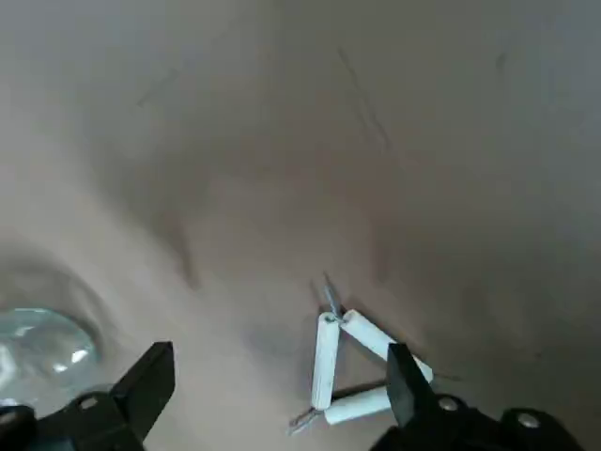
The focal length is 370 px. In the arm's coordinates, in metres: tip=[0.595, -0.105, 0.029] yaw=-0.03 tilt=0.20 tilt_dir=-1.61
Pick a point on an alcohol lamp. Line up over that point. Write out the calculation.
Alcohol lamp: pixel (38, 343)
Going straight down, the gripper lands at: (286, 314)
Error right in the picture ≈ -0.131 m
Error up in the picture ≈ -0.018 m
Picture right, in the arm's axes = (cos(yaw), sin(yaw)) = (cos(-0.03), sin(-0.03)) = (1.000, -0.030)
Picture up, in the arm's axes = (-sin(yaw), cos(yaw)) = (0.030, 1.000)
Move = error right × picture right + error up × picture up = -0.131 × (1.000, -0.030) + (-0.018) × (0.030, 1.000) = (-0.132, -0.014) m
Target = tip + move = (0.595, -0.105) + (-0.132, -0.014) = (0.463, -0.119) m
Distance to move = √((-0.132)² + (-0.014)²) = 0.133 m
Lined up already (within 0.02 m)? 0.133 ≥ 0.02, so no
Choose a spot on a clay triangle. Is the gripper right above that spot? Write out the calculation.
Clay triangle: pixel (343, 371)
Going straight down, the gripper lands at: (286, 314)
Error right in the picture ≈ 0.030 m
Error up in the picture ≈ -0.036 m
Picture right, in the arm's axes = (cos(yaw), sin(yaw)) = (cos(-0.03), sin(-0.03)) = (1.000, -0.030)
Picture up, in the arm's axes = (-sin(yaw), cos(yaw)) = (0.030, 1.000)
Move = error right × picture right + error up × picture up = 0.030 × (1.000, -0.030) + (-0.036) × (0.030, 1.000) = (0.029, -0.037) m
Target = tip + move = (0.595, -0.105) + (0.029, -0.037) = (0.624, -0.142) m
Distance to move = √(0.029² + (-0.037)²) = 0.047 m
Lined up (within 0.02 m)? 0.047 ≥ 0.02, so no
